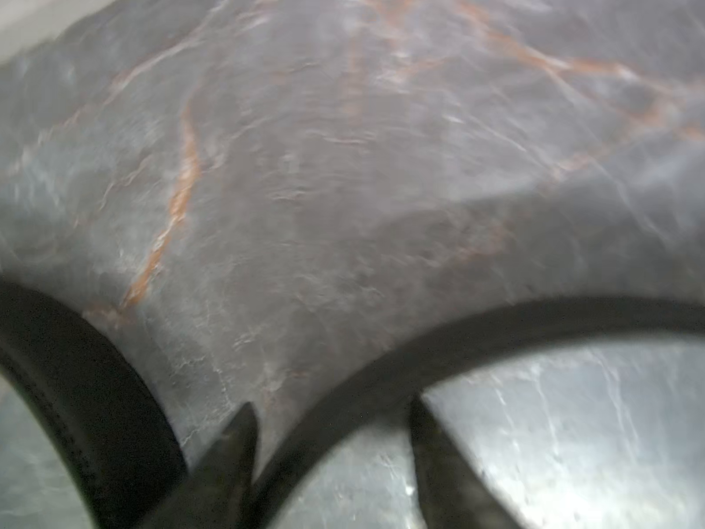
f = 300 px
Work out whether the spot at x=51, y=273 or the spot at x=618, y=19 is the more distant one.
the spot at x=51, y=273
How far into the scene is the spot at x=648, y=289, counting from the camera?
about 9.0 cm
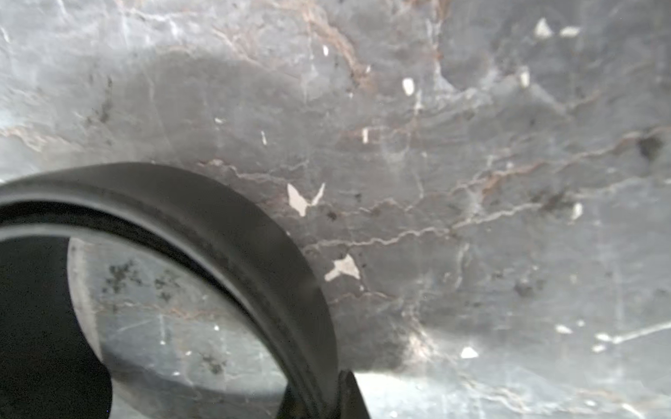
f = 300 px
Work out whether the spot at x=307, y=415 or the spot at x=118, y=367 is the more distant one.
the spot at x=118, y=367
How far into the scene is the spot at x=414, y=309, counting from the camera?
about 9.3 cm
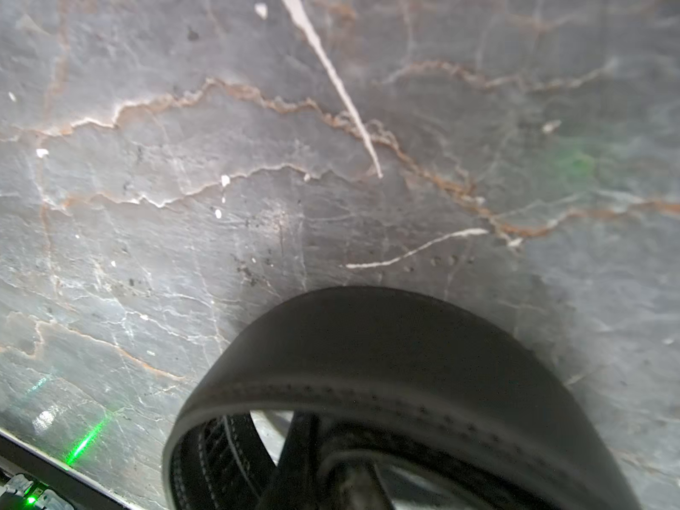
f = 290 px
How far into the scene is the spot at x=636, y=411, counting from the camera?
about 6.8 cm
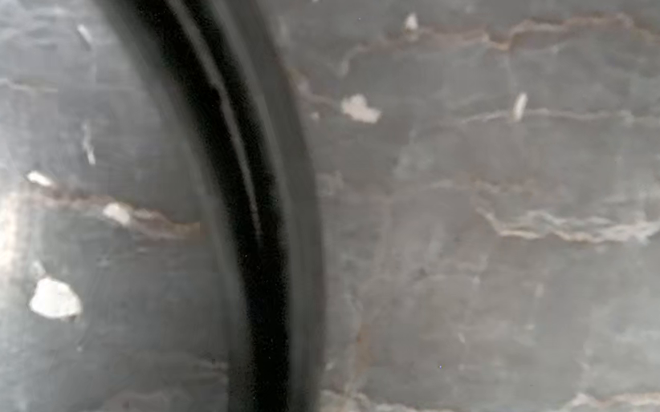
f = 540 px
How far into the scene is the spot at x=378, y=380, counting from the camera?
about 10.2 cm
